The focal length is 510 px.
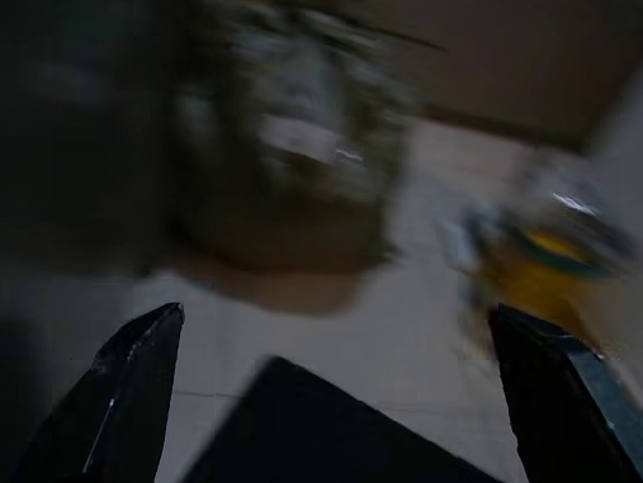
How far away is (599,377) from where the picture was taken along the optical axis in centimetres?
7.7

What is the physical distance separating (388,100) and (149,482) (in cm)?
96.5

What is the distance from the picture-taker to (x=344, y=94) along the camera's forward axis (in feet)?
3.089

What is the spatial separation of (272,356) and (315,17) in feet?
2.144

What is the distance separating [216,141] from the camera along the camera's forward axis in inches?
35.15

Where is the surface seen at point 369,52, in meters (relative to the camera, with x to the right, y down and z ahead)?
(0.093, -0.368, 0.990)

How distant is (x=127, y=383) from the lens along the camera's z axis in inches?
2.96

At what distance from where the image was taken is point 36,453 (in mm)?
62

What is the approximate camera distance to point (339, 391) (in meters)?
0.902

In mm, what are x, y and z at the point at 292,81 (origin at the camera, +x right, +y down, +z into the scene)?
(-55, -293, 928)

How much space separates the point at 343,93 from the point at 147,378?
91.2 cm

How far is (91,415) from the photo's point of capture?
0.069m

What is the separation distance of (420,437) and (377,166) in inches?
19.85

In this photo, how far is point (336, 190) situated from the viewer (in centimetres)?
92.3

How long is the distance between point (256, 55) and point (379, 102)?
0.249m

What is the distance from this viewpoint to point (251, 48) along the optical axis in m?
0.885

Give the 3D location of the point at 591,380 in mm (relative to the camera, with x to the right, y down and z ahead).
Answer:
(42, 22, 78)
